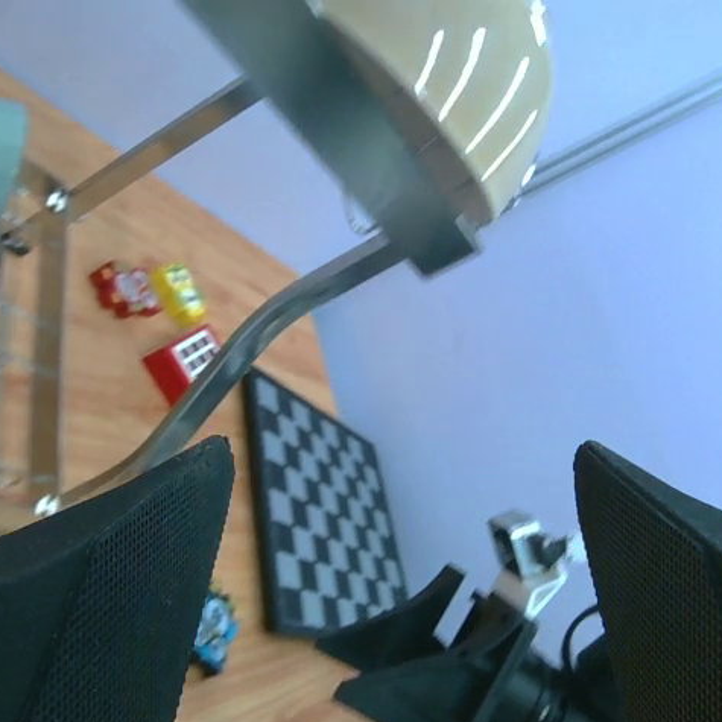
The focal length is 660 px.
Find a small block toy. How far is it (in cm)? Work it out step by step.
Pixel: (119, 281)
Endpoints: (111, 262), (136, 314)
Size in pixels = √((136 - 111)² + (314 - 262)²) = 58 px
Actual size ≈ 5.9 cm
Depth = focal length · actual size / size in pixels = 660 · 5.9 / 58 = 67.1 cm
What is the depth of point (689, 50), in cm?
88.2
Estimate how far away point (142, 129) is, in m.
0.743
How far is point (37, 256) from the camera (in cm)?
56.8
